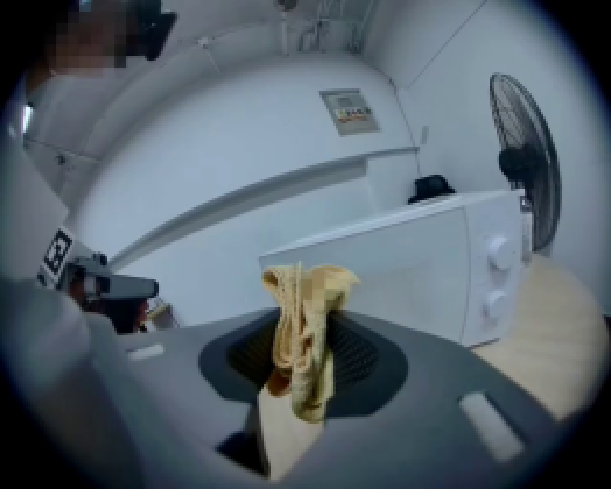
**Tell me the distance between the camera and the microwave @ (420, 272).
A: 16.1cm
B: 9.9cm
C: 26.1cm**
A

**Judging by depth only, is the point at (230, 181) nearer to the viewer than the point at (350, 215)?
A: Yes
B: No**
A

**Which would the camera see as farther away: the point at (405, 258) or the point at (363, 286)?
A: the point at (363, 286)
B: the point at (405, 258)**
A

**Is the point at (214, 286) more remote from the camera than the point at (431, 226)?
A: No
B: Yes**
B

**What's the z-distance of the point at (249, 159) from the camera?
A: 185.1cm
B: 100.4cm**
B

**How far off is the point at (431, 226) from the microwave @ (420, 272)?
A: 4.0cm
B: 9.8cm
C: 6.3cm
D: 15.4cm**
C

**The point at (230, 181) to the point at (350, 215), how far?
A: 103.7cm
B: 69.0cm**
A

